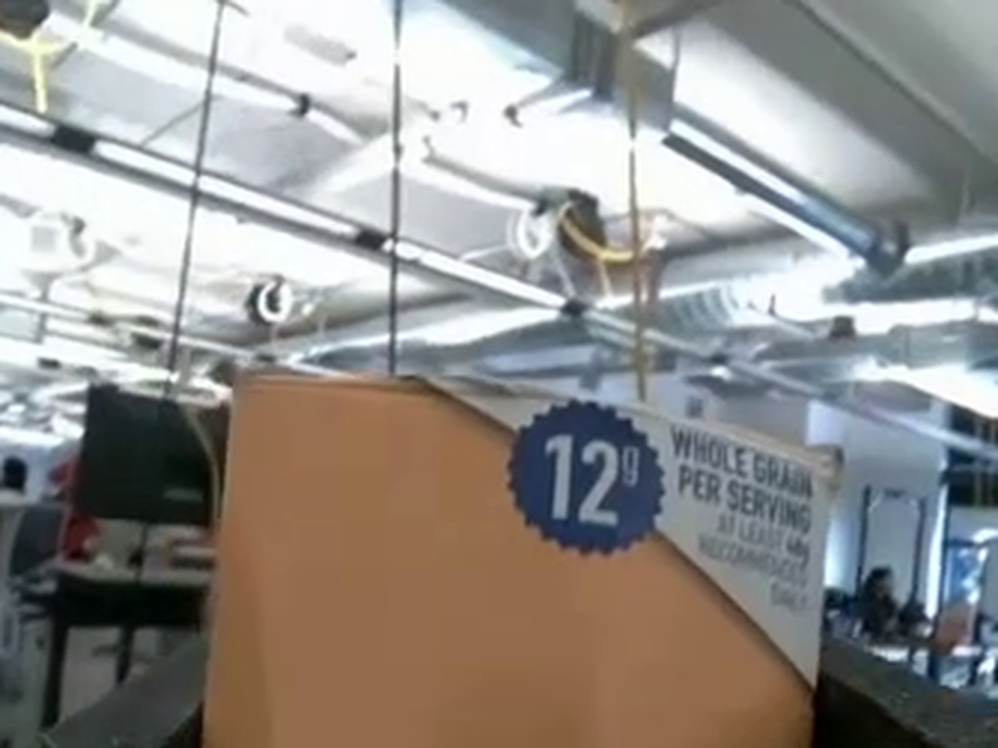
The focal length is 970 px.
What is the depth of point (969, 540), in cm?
482.1
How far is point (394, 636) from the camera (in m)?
0.074
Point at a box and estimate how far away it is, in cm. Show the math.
Location: (525, 561)
Edge pixels: (210, 689), (807, 740)
Apparent size = √((807 - 210)² + (740 - 689)²) = 599 px
Real size ≈ 5.1 cm
Distance = focal length × real size / apparent size = 970 × 5.1 / 599 = 8.3 cm
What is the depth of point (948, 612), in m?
4.794
